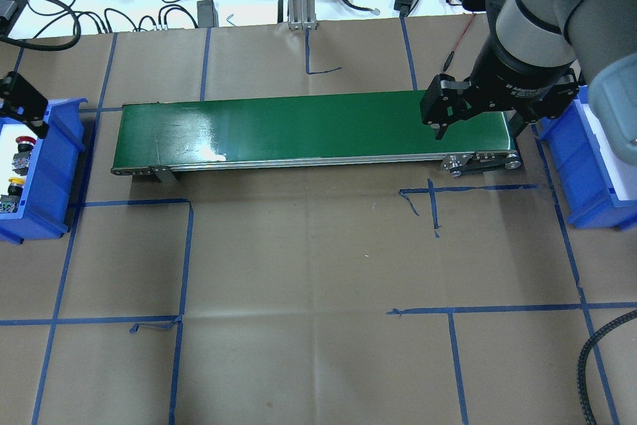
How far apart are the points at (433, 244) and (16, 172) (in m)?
0.86
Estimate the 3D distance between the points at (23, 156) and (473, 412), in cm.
97.7
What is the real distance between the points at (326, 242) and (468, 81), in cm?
45.6
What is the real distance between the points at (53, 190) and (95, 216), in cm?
9.3
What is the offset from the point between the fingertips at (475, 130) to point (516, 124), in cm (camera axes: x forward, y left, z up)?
-1.5, -4.3, 0.5
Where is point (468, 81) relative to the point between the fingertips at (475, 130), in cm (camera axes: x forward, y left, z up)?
-8.7, 4.2, 3.7
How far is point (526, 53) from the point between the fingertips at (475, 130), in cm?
18.9
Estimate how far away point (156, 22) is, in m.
1.18
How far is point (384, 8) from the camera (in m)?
1.19
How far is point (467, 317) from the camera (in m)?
0.77
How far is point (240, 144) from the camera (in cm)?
86.5
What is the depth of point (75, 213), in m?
0.90
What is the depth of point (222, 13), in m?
1.22
